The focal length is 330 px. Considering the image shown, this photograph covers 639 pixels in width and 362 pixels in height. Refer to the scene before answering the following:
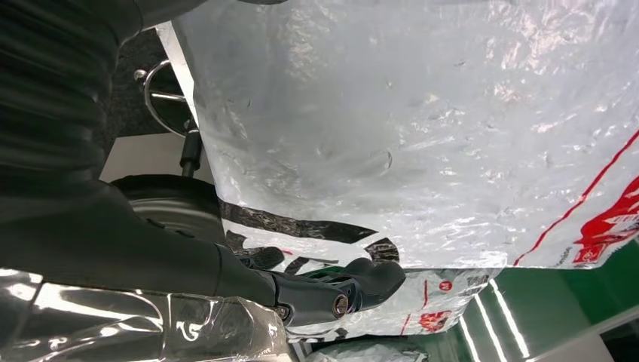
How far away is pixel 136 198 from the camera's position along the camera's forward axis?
603 millimetres

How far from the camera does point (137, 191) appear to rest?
603mm

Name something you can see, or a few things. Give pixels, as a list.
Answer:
- parcel (421, 128)
